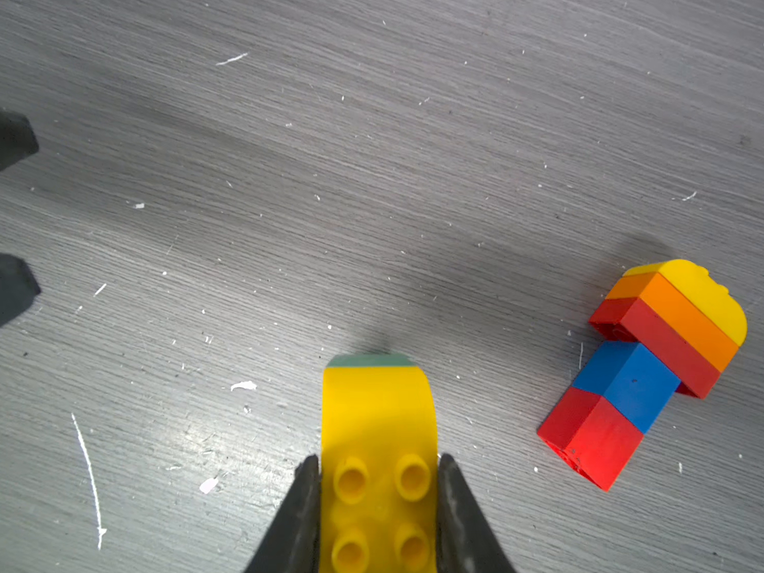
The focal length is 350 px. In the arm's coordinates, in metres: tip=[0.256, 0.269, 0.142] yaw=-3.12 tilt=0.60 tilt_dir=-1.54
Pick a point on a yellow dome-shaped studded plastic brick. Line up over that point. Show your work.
Yellow dome-shaped studded plastic brick: pixel (375, 407)
Going straight down, the gripper lands at: (385, 471)
Gap right in the image ≈ -0.004 m
Gap up in the image ≈ 0.016 m
Image right, in the arm's axes = (cos(yaw), sin(yaw)) = (cos(-3.12), sin(-3.12)) = (-1.000, -0.022)
Image up, in the arm's axes = (-sin(yaw), cos(yaw)) = (0.022, -1.000)
Move = gap right * image right + gap up * image up = -0.004 * (-1.000, -0.022) + 0.016 * (0.022, -1.000) = (0.004, -0.016) m
Goal = tip + move = (0.256, 0.269) + (0.004, -0.016) = (0.260, 0.253) m
Length of the move = sqrt(0.004^2 + (-0.016)^2) = 0.016 m
Lined up before moving (within 0.02 m)? 0.016 < 0.02, so yes
